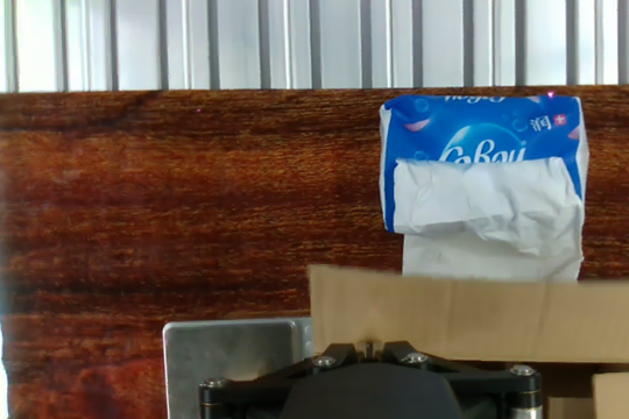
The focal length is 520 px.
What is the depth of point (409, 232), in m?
0.383
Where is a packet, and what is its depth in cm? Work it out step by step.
Pixel: (483, 163)
Edges: (380, 187), (585, 187)
Span in pixels = 585 - 380 = 205 px
Real span ≈ 14.5 cm
Depth = focal length × real span / span in pixels = 520 × 14.5 / 205 = 36.8 cm
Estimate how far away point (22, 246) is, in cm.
42.8
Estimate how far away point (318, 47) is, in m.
0.419
